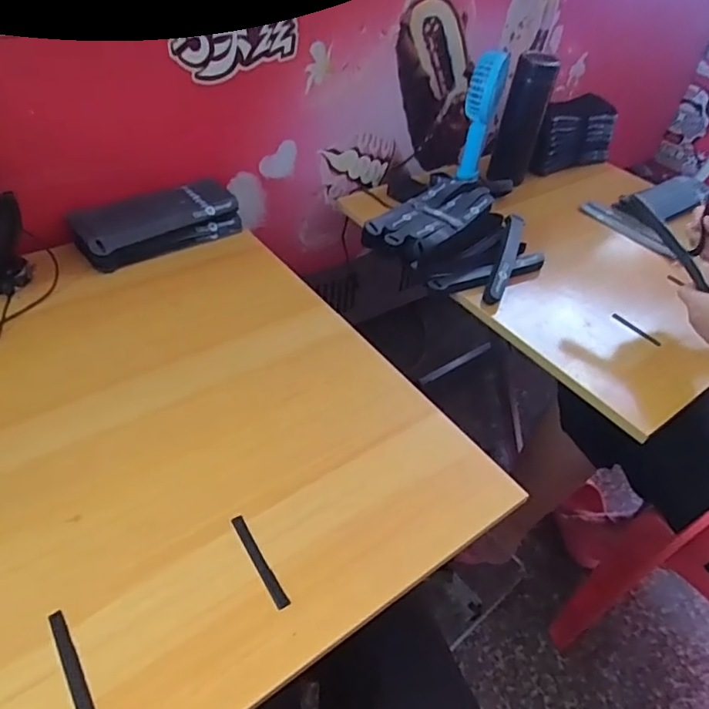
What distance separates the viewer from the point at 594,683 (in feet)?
3.047

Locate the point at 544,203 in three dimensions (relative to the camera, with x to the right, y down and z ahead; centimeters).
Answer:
(42.8, -34.2, 124.3)

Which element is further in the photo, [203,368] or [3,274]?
[3,274]

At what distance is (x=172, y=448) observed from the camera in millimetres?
492

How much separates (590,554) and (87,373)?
904 mm

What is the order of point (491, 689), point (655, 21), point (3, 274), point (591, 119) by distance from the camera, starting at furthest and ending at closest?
point (655, 21) > point (591, 119) > point (491, 689) > point (3, 274)

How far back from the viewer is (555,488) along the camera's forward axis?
2.870ft

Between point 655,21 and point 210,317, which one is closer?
point 210,317

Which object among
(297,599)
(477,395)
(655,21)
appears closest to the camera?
(297,599)

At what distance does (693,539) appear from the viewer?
0.690 m

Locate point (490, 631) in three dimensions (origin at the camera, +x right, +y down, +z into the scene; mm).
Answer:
(238, 485, 966)

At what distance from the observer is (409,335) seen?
5.065ft

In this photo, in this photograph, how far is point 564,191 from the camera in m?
1.198

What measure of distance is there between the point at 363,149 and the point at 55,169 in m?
0.478

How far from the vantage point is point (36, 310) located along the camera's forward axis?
622 millimetres

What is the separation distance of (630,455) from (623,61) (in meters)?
1.298

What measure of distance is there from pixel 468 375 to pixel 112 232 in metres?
0.860

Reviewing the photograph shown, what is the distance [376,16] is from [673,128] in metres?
1.118

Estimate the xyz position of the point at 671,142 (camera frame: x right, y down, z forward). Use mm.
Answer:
(878, -585, 1525)

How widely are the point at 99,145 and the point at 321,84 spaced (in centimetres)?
32.9

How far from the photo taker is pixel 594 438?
31.33 inches

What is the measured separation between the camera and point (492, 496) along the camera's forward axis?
1.613 feet

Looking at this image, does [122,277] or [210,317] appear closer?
[210,317]
